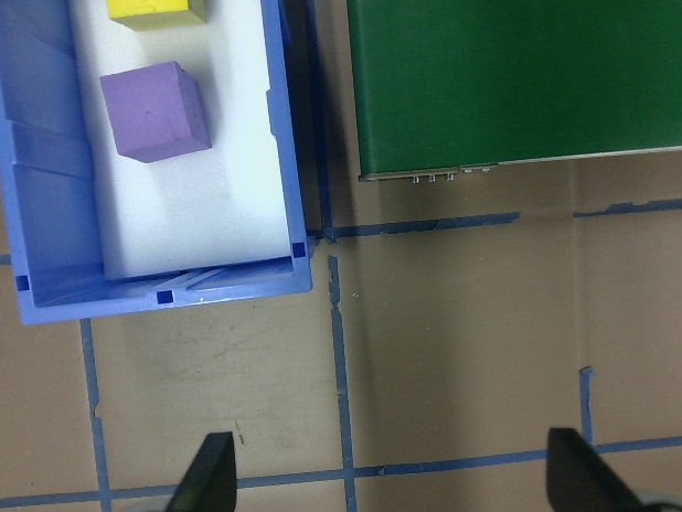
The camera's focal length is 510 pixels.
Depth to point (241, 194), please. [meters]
It's about 0.446m away.
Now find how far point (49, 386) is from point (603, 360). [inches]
Looks like 21.4in.
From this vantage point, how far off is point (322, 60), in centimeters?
It's about 48.0cm away.
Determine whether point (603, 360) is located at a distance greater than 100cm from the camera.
No
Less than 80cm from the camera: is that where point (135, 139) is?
Yes
